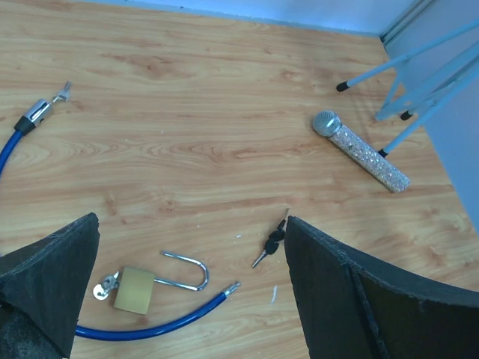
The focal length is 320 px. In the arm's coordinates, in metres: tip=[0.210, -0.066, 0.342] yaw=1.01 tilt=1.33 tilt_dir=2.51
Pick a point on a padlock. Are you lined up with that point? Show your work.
Padlock: pixel (133, 284)
Spot straight below the gripper: (121, 291)
Gap right in the image ≈ 0.015 m
Gap up in the image ≈ 0.010 m
Image right, in the arm's axes = (cos(yaw), sin(yaw)) = (cos(1.01), sin(1.01)) = (0.532, 0.847)
Image up, in the arm's axes = (-sin(yaw), cos(yaw)) = (-0.847, 0.532)
Move = gap right × image right + gap up × image up = 0.015 × (0.532, 0.847) + 0.010 × (-0.847, 0.532) = (0.000, 0.018) m
Goal = tip + move = (0.210, -0.066) + (0.000, 0.018) = (0.210, -0.048) m
Distance to move = √(0.000² + 0.018²) = 0.018 m
Lined up (within 0.02 m)? 0.018 < 0.02, so yes
